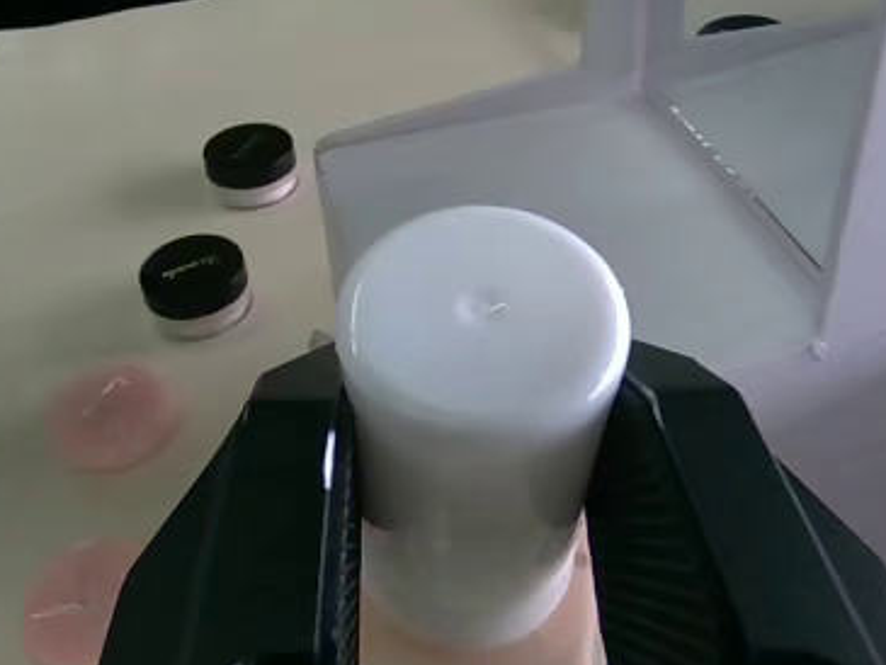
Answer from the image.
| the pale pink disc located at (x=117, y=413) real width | 0.052 m |
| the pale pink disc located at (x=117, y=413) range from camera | 0.423 m |
